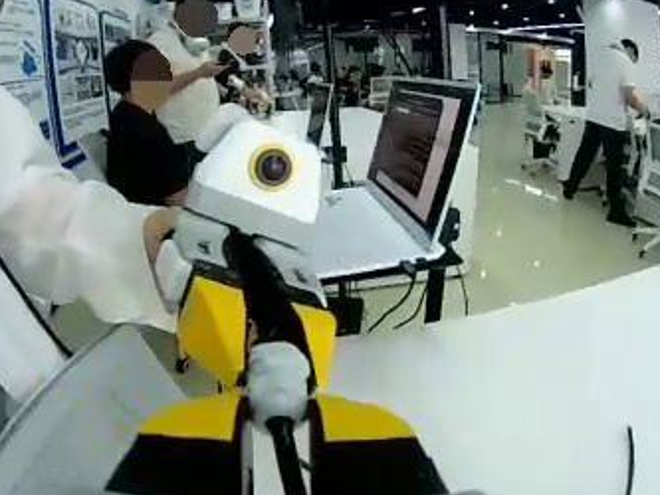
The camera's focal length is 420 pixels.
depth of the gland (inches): 5
